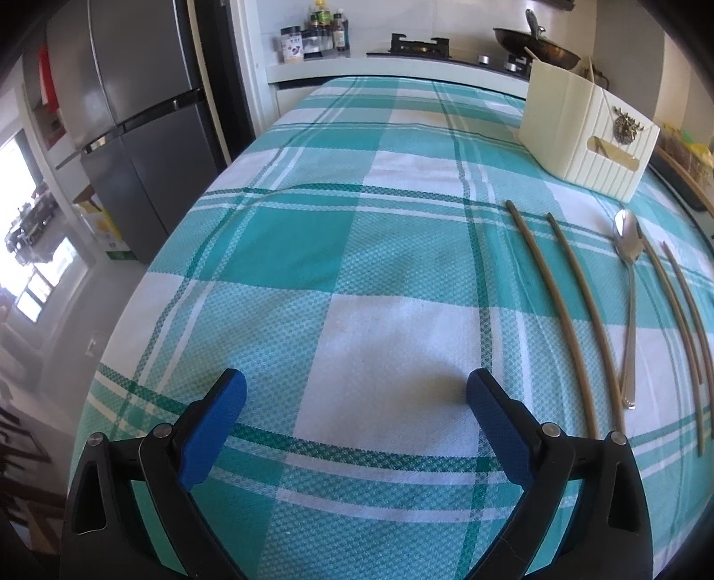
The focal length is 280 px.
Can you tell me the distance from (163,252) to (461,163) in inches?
10.65

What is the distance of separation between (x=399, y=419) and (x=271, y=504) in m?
0.064

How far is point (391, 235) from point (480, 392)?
10.7 centimetres

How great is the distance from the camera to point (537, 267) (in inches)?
5.88

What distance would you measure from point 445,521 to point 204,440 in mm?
93

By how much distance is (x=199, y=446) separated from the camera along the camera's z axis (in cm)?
6.7

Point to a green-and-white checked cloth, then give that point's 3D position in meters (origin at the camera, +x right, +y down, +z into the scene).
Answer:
(335, 232), at (-0.012, -0.040, 0.172)

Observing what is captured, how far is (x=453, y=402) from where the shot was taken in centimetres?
10.6

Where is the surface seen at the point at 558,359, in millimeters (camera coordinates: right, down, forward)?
(107, 34, 113)

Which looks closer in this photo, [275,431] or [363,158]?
[275,431]

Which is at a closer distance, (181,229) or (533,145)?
(181,229)

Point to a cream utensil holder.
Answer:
(585, 133)

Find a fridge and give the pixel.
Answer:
(133, 111)

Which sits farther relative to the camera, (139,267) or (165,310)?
(139,267)

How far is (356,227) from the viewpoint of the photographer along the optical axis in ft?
0.569

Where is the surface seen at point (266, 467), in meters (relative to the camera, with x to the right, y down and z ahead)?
(-0.036, 0.070, 0.092)

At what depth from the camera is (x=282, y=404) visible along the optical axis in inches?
4.28

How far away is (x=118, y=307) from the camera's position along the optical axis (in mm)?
1065

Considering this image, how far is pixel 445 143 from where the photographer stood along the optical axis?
25.6 centimetres

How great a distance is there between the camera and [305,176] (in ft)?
0.710
